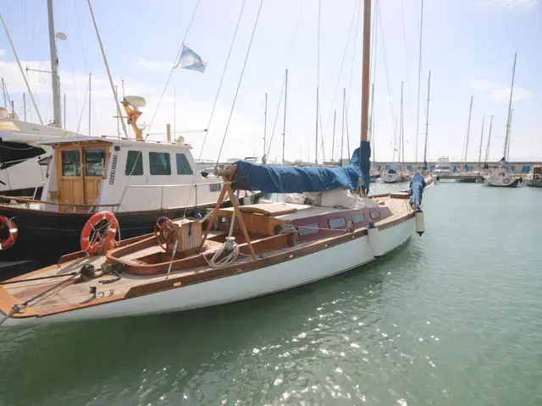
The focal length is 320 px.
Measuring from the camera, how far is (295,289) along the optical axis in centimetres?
775

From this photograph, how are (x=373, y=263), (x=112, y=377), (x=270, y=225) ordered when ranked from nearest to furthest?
(x=112, y=377) < (x=270, y=225) < (x=373, y=263)

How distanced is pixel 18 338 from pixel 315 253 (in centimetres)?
597

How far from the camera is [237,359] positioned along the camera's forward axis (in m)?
5.27

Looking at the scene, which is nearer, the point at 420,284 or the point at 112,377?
the point at 112,377

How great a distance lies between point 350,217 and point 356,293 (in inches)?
94.0

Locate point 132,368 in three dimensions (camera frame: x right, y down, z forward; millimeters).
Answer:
(-2131, 2548, 4949)

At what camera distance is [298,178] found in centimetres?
834

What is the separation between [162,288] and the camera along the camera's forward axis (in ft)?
17.8

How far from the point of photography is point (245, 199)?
1421cm

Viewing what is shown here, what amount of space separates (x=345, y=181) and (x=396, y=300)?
376cm

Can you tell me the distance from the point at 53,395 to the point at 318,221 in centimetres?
626

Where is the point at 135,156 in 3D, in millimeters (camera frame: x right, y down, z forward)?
(-4174, -1426, 9938)

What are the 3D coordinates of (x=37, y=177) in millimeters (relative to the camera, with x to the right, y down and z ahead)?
(-10407, -1152, 14344)

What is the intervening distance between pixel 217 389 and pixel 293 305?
111 inches

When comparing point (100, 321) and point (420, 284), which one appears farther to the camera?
point (420, 284)

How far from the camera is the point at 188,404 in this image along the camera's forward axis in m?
4.30

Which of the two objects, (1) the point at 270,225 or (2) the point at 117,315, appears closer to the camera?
(2) the point at 117,315

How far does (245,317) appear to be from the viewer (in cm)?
648

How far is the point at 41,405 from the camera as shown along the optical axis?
4219 millimetres

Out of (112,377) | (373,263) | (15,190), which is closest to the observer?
(112,377)

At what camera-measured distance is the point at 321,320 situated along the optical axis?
21.6ft

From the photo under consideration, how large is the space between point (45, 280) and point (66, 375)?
1.82 meters
